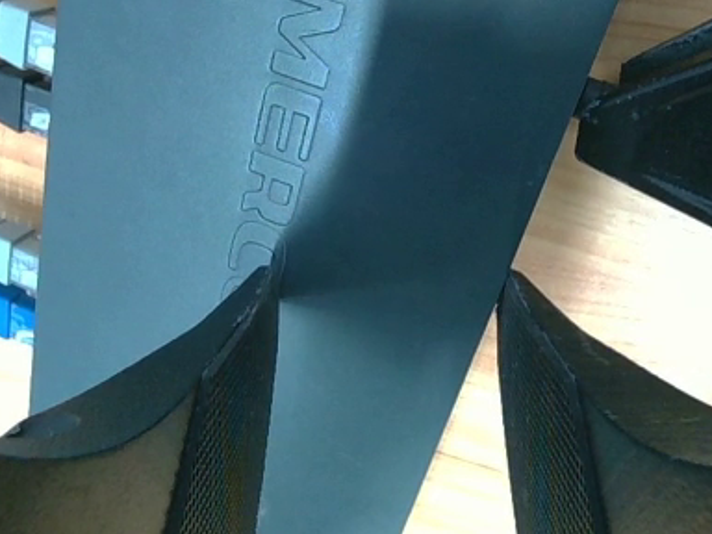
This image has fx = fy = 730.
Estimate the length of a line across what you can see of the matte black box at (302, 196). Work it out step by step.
Real span ≈ 9.4 cm
Endpoints: (54, 117), (508, 263)
Span in the image = √((508 - 54)² + (263 - 117)²) = 477 px
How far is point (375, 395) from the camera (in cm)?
15.7
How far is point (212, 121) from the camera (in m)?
0.137
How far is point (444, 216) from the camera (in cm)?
13.5
